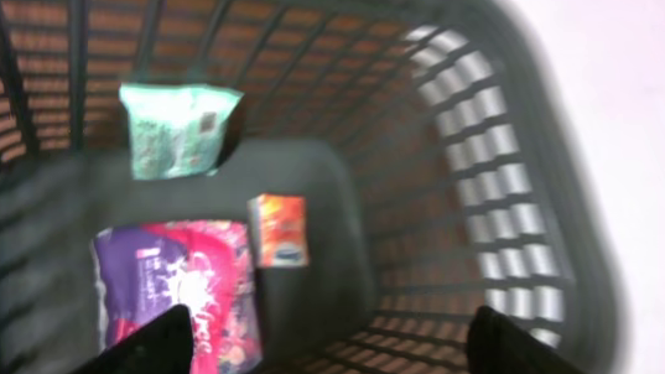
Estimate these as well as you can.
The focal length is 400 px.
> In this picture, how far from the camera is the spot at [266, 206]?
Approximately 0.410 meters.
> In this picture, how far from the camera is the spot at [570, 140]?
Approximately 0.313 meters.
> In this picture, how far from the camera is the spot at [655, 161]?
Approximately 0.437 meters.
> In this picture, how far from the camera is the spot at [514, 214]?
Approximately 0.340 meters.
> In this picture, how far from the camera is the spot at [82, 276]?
Approximately 0.333 meters.
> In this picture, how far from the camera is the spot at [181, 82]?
Approximately 0.291 meters.
